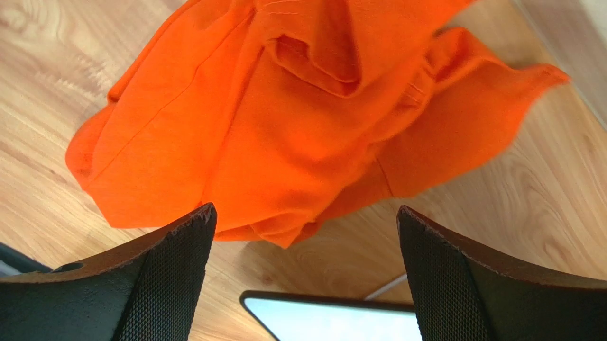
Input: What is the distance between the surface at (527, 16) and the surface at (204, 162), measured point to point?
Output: Best guess: 28.0 centimeters.
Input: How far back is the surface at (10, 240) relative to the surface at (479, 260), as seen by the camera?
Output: 17.9 centimeters, approximately.
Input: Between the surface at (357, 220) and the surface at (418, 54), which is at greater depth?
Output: The surface at (357, 220) is farther.
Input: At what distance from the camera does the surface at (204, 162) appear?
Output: About 21.3 centimeters.
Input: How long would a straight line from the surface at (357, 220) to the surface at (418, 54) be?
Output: I get 16.4 centimeters.
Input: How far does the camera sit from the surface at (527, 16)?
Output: Close to 24.7 centimeters.
